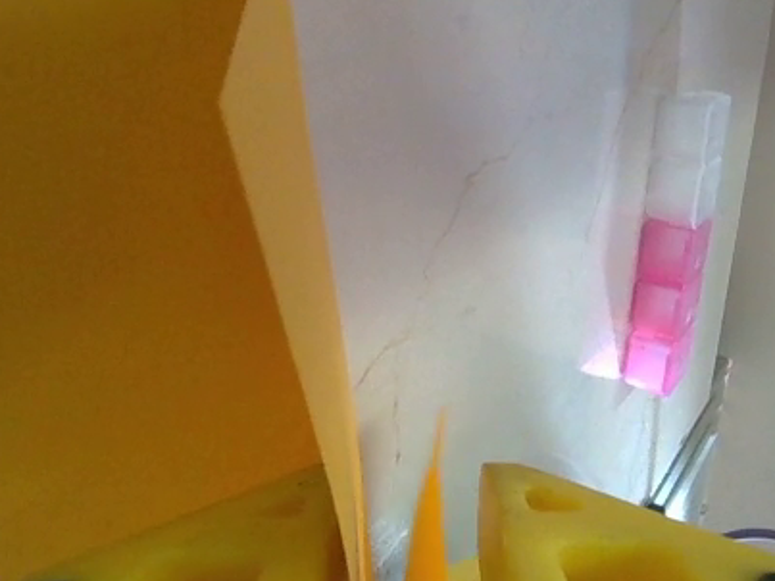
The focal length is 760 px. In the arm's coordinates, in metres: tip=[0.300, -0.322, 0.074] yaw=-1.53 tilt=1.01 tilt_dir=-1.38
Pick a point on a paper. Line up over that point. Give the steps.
Paper: pixel (18, 260)
Where the gripper would land: (140, 387)
Gap right in the picture ≈ -0.015 m
Gap up in the picture ≈ 0.027 m
Picture right, in the arm's axes = (cos(yaw), sin(yaw)) = (cos(-1.53), sin(-1.53)) = (0.041, -0.999)
Picture up, in the arm's axes = (-sin(yaw), cos(yaw)) = (0.999, 0.041)
Move = gap right × picture right + gap up × picture up = -0.015 × (0.041, -0.999) + 0.027 × (0.999, 0.041) = (0.026, 0.016) m
New position = tip + move = (0.300, -0.322) + (0.026, 0.016) = (0.326, -0.306) m
Length of the move = √(0.026² + 0.016²) = 0.031 m
Lined up before moving (within 0.02 m)? 0.031 ≥ 0.02, so no
